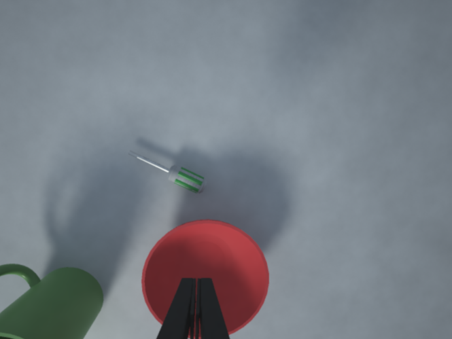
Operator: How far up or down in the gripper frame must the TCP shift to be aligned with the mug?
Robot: down: 0.042 meters
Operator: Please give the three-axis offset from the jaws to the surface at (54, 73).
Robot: left: 0.149 meters, then up: 0.172 meters, then forward: 0.107 meters
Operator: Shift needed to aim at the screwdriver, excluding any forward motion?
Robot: left: 0.021 meters, then up: 0.068 meters
